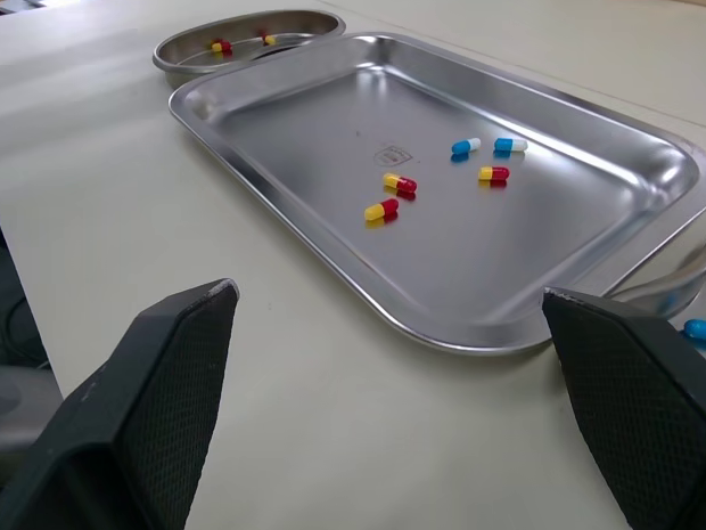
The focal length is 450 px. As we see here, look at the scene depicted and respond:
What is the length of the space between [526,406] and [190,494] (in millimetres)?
124

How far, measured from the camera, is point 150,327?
7.2 cm

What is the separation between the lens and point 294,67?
0.360m

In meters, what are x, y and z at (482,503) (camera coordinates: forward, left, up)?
(0.137, -0.040, -0.074)

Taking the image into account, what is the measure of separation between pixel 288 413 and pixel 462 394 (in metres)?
0.065

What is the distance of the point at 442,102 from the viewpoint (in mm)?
338

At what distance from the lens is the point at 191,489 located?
74 millimetres

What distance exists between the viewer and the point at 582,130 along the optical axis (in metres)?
0.269

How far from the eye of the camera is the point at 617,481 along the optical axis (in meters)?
0.074

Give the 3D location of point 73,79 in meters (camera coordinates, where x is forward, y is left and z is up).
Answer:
(0.422, 0.265, 0.176)

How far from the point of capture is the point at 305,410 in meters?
0.165

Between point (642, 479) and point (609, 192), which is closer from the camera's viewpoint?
point (642, 479)

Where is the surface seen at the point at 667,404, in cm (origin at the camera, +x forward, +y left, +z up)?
(6.3, -4.6, -2.0)

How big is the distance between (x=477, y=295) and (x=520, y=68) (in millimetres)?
264

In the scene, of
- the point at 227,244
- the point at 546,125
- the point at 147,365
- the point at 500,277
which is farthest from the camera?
the point at 546,125

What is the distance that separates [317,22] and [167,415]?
465 mm

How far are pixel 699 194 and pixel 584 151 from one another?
0.078 meters

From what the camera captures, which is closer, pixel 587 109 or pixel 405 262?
pixel 405 262

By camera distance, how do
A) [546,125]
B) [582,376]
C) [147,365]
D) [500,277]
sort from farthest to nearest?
[546,125] > [500,277] > [582,376] > [147,365]

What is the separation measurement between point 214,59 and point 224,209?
0.822ft

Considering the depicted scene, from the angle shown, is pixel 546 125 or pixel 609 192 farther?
pixel 546 125

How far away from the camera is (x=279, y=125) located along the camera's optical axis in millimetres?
325

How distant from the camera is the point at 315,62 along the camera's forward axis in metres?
0.368
